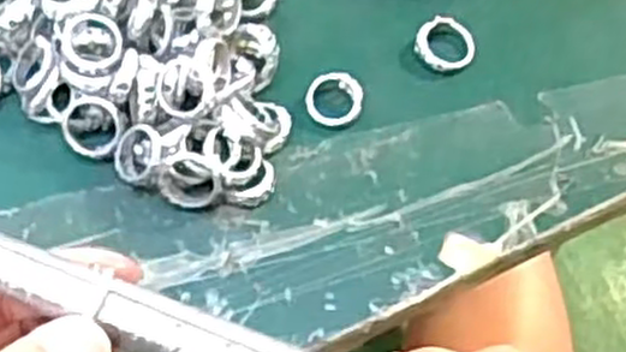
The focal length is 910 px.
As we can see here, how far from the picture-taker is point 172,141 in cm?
31.9

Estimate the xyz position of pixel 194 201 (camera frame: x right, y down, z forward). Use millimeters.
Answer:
(-41, 9, 320)

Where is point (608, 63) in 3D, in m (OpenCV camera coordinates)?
(0.117, -0.044, 0.361)

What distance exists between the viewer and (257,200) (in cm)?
32.4

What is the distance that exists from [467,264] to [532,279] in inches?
15.36

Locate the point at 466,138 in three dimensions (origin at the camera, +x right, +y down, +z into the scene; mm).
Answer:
(57, -14, 341)

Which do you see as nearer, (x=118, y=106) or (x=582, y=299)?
(x=118, y=106)

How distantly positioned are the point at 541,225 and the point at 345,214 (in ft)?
0.230

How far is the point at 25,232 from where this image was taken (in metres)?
0.318

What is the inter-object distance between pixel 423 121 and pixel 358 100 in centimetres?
2.6

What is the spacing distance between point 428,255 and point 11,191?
5.86 inches

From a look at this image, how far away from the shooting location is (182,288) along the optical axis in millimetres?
308

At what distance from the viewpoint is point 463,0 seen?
37.4 centimetres

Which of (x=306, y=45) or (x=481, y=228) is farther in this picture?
(x=306, y=45)

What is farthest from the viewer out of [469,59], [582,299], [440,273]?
[582,299]

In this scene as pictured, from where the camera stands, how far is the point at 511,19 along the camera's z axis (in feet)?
1.214

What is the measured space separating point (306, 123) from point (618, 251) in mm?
853

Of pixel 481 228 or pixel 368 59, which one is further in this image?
pixel 368 59

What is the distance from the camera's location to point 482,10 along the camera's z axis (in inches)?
14.64

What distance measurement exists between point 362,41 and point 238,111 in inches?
2.70

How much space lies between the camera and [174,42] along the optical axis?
33.3cm

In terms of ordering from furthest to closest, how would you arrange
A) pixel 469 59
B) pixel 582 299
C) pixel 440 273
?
1. pixel 582 299
2. pixel 469 59
3. pixel 440 273

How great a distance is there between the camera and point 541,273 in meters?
0.693
